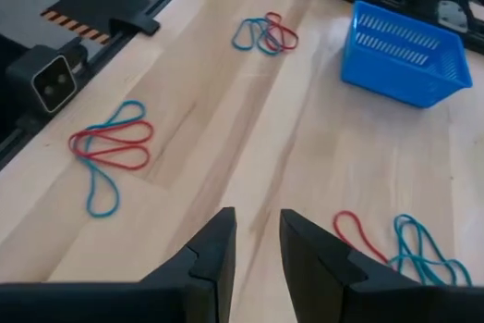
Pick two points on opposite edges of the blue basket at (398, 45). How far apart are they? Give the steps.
True span ≈ 15.6 cm
Edge pixels: (346, 39), (471, 82)
Apparent span = sqrt((471 - 346)^2 + (82 - 39)^2) = 132 px
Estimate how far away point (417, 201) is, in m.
0.320
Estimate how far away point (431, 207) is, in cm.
31.9
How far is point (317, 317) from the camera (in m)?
0.072
